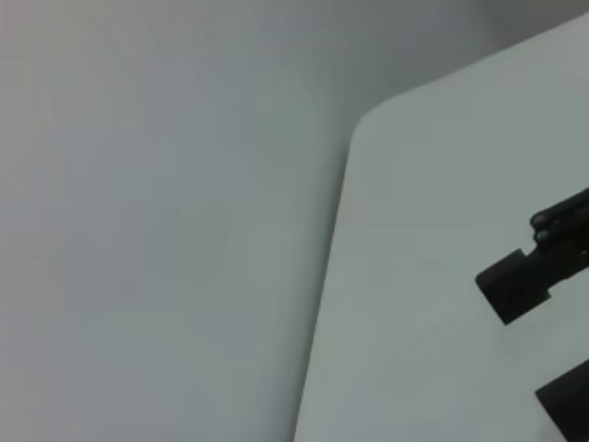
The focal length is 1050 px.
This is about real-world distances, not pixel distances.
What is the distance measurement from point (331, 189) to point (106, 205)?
20.5 cm

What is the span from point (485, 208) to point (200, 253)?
134mm

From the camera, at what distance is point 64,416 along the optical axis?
387mm

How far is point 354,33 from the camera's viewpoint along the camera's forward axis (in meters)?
0.736

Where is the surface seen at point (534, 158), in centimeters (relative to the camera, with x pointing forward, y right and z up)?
(49.3, 11.2, 2.9)

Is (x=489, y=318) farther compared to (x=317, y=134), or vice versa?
(x=317, y=134)

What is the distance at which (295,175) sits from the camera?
59.5 cm

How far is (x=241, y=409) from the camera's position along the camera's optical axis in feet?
1.559

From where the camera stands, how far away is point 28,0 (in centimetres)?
44.7

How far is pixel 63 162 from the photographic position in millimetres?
432

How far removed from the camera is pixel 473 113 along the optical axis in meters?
0.552

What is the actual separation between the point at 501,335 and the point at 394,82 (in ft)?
1.242

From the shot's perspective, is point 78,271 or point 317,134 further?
point 317,134

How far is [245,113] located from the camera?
571mm

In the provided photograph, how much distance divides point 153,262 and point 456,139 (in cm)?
17.7

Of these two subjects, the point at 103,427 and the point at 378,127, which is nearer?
the point at 103,427

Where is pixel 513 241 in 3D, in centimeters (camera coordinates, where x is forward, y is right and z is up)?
(46.0, 9.6, -0.9)

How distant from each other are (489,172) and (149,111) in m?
0.163

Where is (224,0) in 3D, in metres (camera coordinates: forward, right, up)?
(0.591, -0.038, 0.120)

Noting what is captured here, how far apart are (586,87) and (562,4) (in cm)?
55.9

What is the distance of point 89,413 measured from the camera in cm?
39.8
